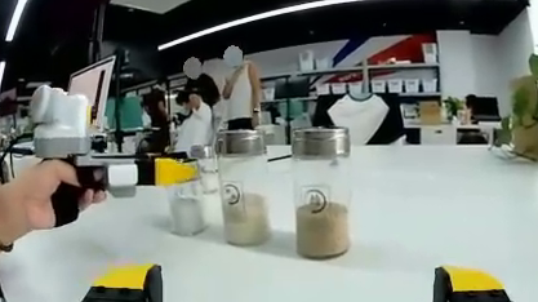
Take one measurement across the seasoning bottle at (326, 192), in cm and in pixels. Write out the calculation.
Real size ~ 5.0 cm
Edges: (294, 192), (350, 192)
Size in the image = 350 - 294 = 56 px
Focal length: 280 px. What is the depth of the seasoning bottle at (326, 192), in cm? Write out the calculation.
Distance = focal length * real size / size in the image = 280 * 5.0 / 56 = 25.0 cm
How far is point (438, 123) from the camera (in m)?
2.730
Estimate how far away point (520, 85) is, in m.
0.630
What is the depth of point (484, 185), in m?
0.425
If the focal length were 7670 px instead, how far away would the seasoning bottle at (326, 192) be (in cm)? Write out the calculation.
Distance = focal length * real size / size in the image = 7670 * 5.0 / 56 = 684.8 cm
